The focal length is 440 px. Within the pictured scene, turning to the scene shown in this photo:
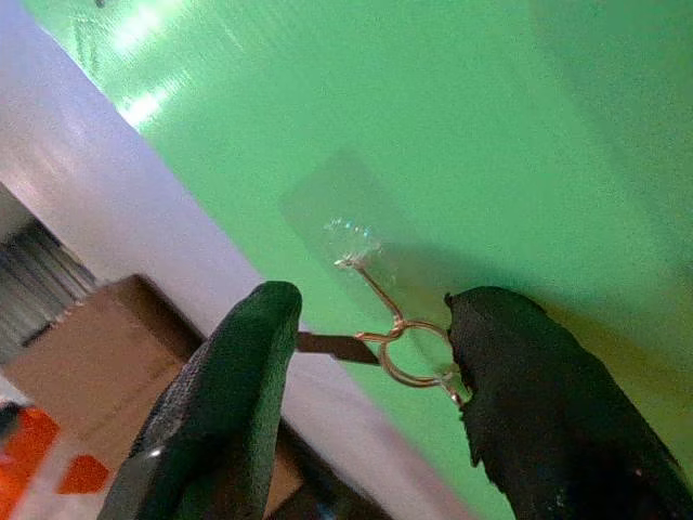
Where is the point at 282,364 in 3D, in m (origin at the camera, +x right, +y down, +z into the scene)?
(-0.012, 0.021, 0.085)

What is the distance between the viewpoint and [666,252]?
0.07m

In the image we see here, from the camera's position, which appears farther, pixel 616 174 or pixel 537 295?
pixel 537 295

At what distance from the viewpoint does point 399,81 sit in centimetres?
7.6

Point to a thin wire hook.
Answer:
(362, 273)

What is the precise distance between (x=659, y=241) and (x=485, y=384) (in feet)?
0.13

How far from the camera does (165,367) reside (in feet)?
1.88

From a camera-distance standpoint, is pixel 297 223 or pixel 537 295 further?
pixel 297 223

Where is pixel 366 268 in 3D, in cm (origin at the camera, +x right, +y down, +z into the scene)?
(0.5, 0.3, 11.5)

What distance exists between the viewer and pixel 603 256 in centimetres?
7.3

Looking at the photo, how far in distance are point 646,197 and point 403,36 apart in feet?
0.15

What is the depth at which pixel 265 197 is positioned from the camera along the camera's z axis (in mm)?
123

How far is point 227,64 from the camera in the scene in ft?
0.32

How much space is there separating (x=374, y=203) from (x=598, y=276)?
4.7cm

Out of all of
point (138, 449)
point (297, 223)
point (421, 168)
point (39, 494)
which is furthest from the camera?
point (39, 494)

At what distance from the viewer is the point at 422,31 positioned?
6.8cm

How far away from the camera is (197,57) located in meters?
0.10

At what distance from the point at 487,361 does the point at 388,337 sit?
45 mm
